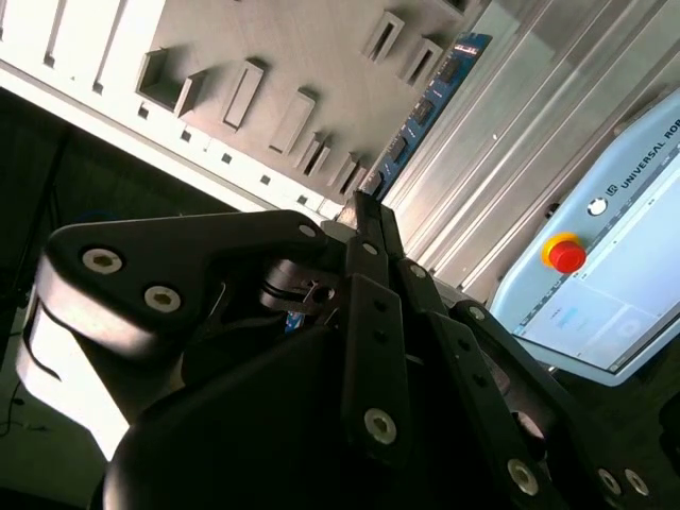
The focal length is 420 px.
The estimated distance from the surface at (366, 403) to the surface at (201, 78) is 33.0 cm.
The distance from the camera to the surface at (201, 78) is 33.3 cm.
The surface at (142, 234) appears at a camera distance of 8.4 cm.
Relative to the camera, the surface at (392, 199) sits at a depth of 40.9 cm.
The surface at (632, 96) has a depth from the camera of 36.5 cm.
